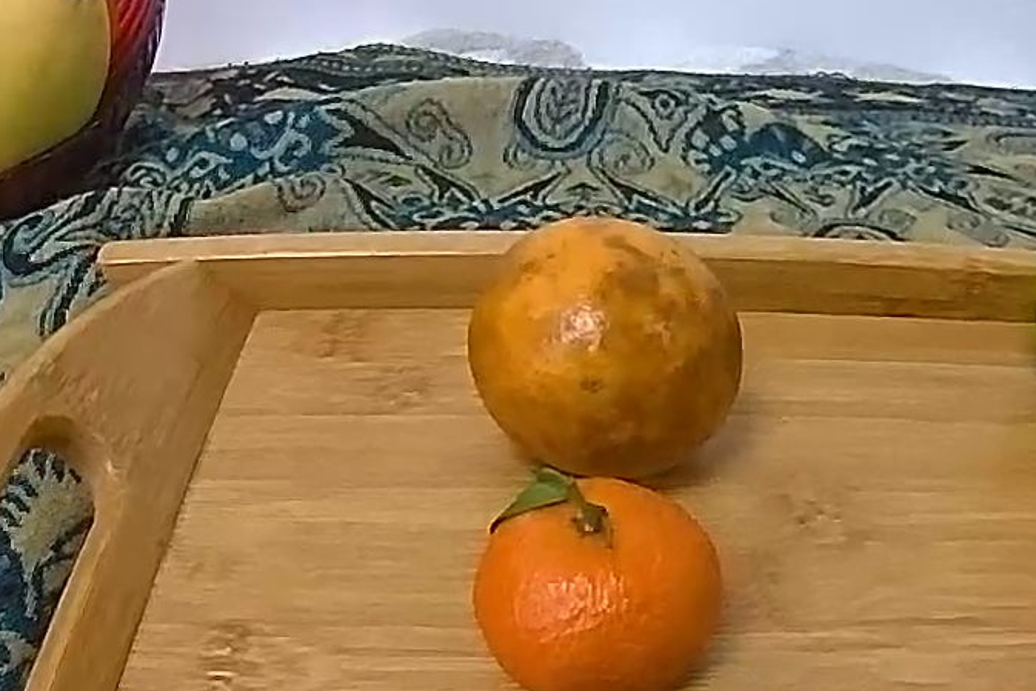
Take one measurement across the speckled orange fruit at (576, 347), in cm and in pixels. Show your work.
Actual size ≈ 5.2 cm
Edge pixels: (468, 347), (741, 347)
Size in pixels = 741 - 468 = 273 px
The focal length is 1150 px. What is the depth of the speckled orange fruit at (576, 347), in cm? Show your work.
Distance from the camera = focal length * actual size / size in pixels = 1150 * 5.2 / 273 = 21.9 cm
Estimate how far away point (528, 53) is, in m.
0.553
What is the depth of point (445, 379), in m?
0.259
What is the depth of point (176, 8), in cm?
53.7
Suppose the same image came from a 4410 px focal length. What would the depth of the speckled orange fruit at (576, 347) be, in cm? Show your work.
Distance from the camera = focal length * actual size / size in pixels = 4410 * 5.2 / 273 = 84.0 cm
